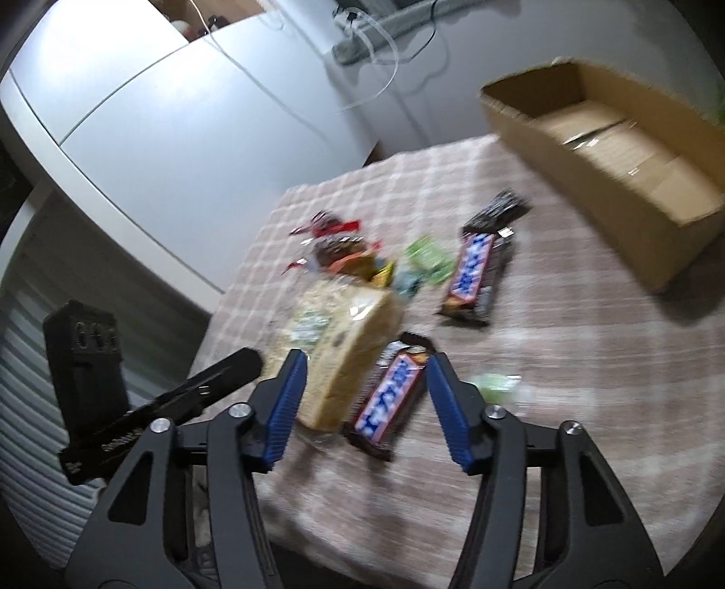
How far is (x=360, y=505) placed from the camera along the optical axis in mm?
129

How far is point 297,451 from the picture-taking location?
0.174 m

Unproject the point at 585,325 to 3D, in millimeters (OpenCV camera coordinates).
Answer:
(127, 23, 123)

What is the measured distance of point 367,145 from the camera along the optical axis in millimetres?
711

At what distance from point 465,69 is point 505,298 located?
0.610 m

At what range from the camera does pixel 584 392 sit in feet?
0.338

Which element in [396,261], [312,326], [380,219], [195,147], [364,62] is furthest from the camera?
[364,62]

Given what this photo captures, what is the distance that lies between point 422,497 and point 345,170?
2.179 ft

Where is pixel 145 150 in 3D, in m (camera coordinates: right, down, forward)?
(-0.325, -0.202, 0.283)

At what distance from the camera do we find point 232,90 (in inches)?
15.13

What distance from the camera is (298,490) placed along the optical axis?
0.500ft

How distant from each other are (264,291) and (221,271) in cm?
13.9

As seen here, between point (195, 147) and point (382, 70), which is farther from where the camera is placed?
point (382, 70)

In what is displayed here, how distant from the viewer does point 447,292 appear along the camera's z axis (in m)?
0.170

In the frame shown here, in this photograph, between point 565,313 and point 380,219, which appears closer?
point 565,313

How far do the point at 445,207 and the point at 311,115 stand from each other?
0.480 m

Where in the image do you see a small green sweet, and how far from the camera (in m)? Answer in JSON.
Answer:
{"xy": [496, 387], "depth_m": 0.133}

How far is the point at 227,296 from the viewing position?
380 millimetres

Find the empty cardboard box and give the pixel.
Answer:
[607,150]
